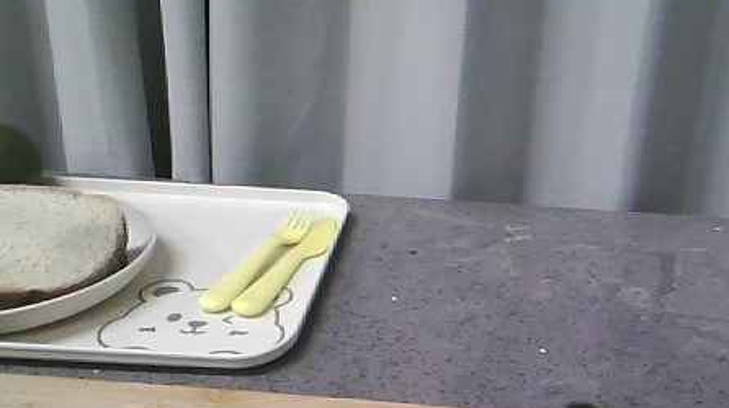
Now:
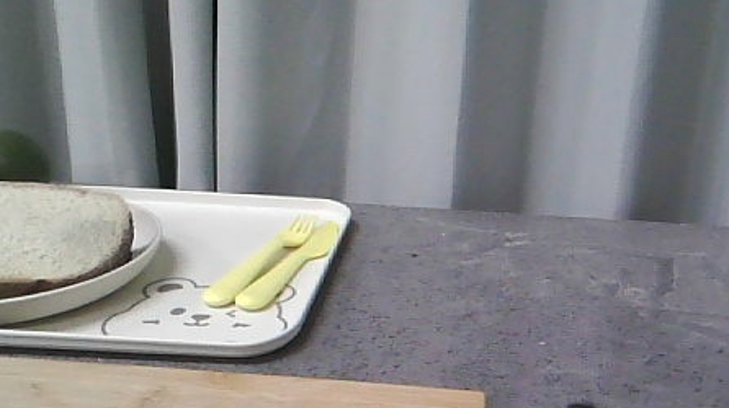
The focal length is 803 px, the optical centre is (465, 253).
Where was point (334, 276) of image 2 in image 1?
[332, 277]
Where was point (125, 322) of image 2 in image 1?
[120, 330]
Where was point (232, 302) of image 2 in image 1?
[229, 307]
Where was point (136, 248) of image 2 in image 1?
[132, 249]
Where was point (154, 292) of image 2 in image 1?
[150, 296]
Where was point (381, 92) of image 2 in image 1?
[379, 80]
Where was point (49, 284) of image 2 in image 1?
[43, 294]
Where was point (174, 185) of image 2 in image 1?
[169, 175]
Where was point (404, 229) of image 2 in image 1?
[403, 223]
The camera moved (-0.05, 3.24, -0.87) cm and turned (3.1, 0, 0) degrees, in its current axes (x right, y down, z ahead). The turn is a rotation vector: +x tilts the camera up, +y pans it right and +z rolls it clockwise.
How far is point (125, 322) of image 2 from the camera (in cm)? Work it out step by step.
Same point in image 1: (120, 330)
Lens distortion: small
With the camera's turn undone = (120, 330) rotated by (-3.1, 0, 0) degrees = (118, 374)
Parallax in y = 374 - 322 = 52 px
Pixels from centre = 374 - 253 = 121 px
Depth = (focal length · move down - pixels from centre · move ahead) / parallax = (803 · 3.24 - 121 · (-0.87)) / 52 = (2601.72 - (-105.27)) / 52 = 2706.99 / 52 = 52.1 cm
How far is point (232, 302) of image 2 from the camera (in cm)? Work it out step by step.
Same point in image 1: (229, 307)
Lens distortion: small
With the camera's turn undone = (229, 307) rotated by (-3.1, 0, 0) degrees = (228, 351)
Parallax in y = 351 - 302 = 49 px
Pixels from centre = 351 - 253 = 98 px
Depth = (focal length · move down - pixels from centre · move ahead) / parallax = (803 · 3.24 - 98 · (-0.87)) / 49 = (2601.72 - (-85.26)) / 49 = 2686.98 / 49 = 54.8 cm
